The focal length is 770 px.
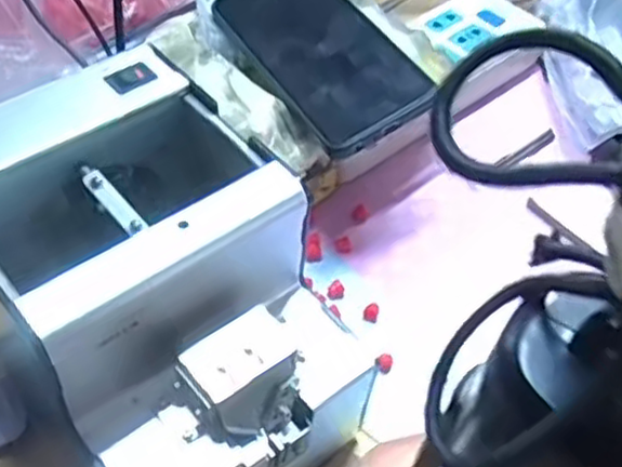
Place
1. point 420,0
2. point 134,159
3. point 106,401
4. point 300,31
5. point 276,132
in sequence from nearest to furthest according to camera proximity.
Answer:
point 106,401 → point 134,159 → point 276,132 → point 300,31 → point 420,0

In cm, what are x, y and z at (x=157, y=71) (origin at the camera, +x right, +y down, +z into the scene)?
(-7.4, -7.7, 37.1)

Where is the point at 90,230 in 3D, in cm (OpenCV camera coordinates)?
(-10.1, -0.1, 35.2)

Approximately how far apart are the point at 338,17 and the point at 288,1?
0.04 meters

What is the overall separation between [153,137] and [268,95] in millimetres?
126

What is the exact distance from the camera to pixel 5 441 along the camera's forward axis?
39.4cm

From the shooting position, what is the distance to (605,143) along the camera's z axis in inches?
22.20

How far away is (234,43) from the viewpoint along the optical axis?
20.35 inches

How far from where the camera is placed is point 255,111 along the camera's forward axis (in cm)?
46.8

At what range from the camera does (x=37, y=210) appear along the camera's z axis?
1.111ft

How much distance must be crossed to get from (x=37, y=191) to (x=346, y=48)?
9.32 inches

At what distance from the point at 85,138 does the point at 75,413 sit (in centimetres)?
12.2

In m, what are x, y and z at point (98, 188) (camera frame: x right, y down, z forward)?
(-0.092, -0.020, 0.336)

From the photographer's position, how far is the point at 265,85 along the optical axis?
49.3cm

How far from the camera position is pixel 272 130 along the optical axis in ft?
1.52

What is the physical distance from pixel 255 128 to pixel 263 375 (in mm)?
188

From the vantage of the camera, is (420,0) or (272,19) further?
(420,0)

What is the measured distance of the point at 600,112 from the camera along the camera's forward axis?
1.897 ft

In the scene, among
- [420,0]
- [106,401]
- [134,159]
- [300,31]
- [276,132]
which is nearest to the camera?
[106,401]

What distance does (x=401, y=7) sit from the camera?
0.75 m

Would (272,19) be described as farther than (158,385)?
Yes

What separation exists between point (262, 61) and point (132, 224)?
216 mm

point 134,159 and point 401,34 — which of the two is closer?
point 134,159
